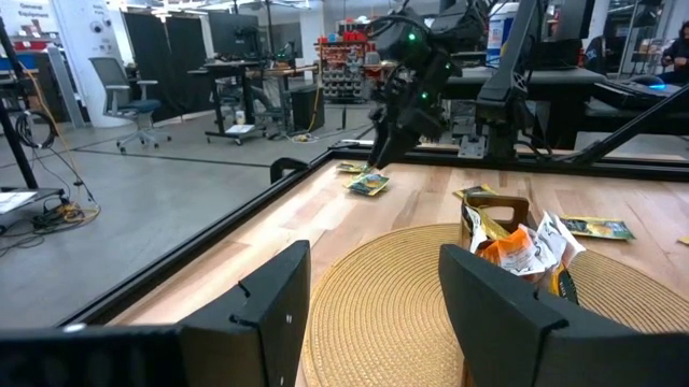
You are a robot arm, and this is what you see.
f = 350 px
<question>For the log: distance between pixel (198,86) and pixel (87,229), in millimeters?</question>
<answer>2651</answer>
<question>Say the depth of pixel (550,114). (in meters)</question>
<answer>0.972</answer>
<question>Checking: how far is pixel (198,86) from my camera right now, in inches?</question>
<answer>170.0</answer>
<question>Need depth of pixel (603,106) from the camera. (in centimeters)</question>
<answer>96.1</answer>
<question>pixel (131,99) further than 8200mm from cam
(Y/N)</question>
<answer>N</answer>
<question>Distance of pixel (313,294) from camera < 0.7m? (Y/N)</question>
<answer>Y</answer>
